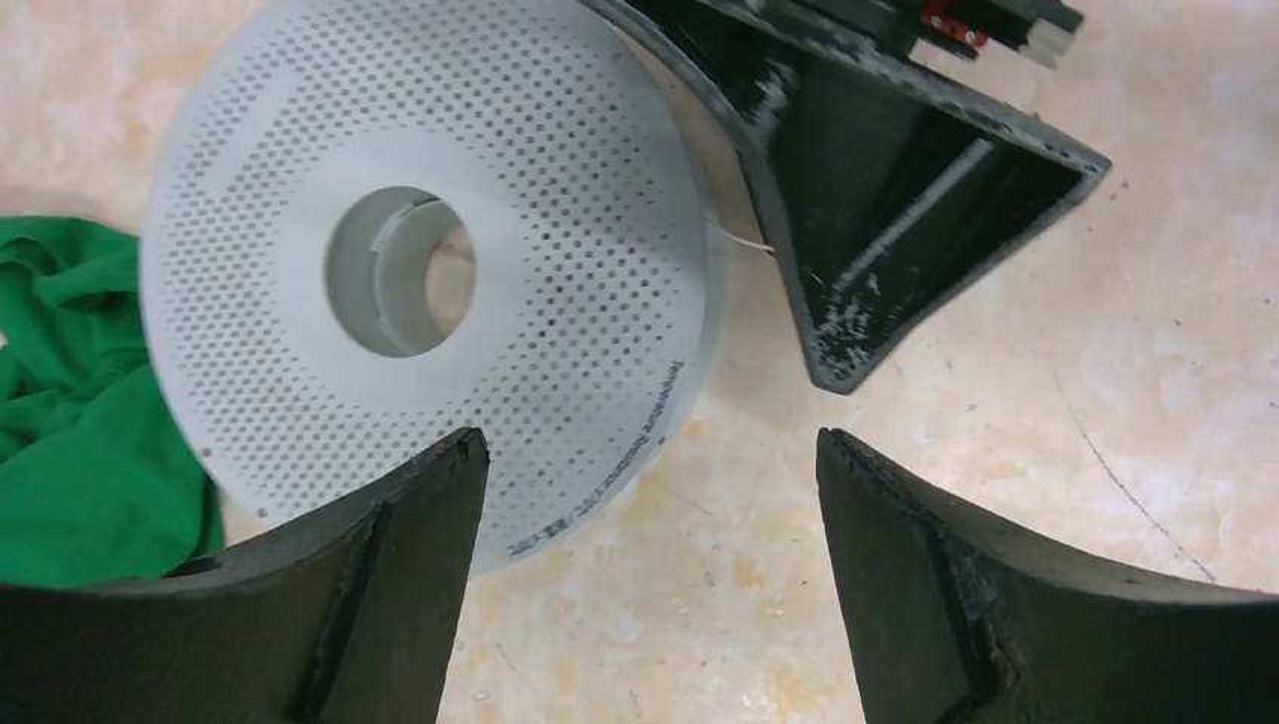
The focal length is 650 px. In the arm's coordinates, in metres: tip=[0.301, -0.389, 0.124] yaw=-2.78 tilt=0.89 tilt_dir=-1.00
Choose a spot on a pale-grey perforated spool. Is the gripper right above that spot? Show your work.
Pale-grey perforated spool: pixel (477, 104)
Spot straight below the gripper: (720, 410)
Gap right in the image ~ -0.064 m
Gap up in the image ~ 0.097 m
Image right, in the arm's axes = (cos(yaw), sin(yaw)) = (cos(-2.78), sin(-2.78)) = (-0.935, -0.354)
Image up, in the arm's axes = (-sin(yaw), cos(yaw)) = (0.354, -0.935)
Move = gap right * image right + gap up * image up = -0.064 * (-0.935, -0.354) + 0.097 * (0.354, -0.935) = (0.094, -0.068) m
Target = tip + move = (0.301, -0.389) + (0.094, -0.068) = (0.395, -0.457) m
Distance to move = sqrt(0.094**2 + (-0.068)**2) = 0.116 m
Lined up (within 0.02 m)? 0.116 >= 0.02, so no
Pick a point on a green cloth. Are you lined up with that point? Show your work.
Green cloth: pixel (109, 498)
Spot straight below the gripper: (720, 410)
Gap right in the image ~ -0.253 m
Gap up in the image ~ -0.040 m
Image right, in the arm's axes = (cos(yaw), sin(yaw)) = (cos(-2.78), sin(-2.78)) = (-0.935, -0.354)
Image up, in the arm's axes = (-sin(yaw), cos(yaw)) = (0.354, -0.935)
Move = gap right * image right + gap up * image up = -0.253 * (-0.935, -0.354) + (-0.040) * (0.354, -0.935) = (0.222, 0.127) m
Target = tip + move = (0.301, -0.389) + (0.222, 0.127) = (0.523, -0.262) m
Distance to move = sqrt(0.222**2 + 0.127**2) = 0.256 m
Lined up (within 0.02 m)? 0.256 >= 0.02, so no
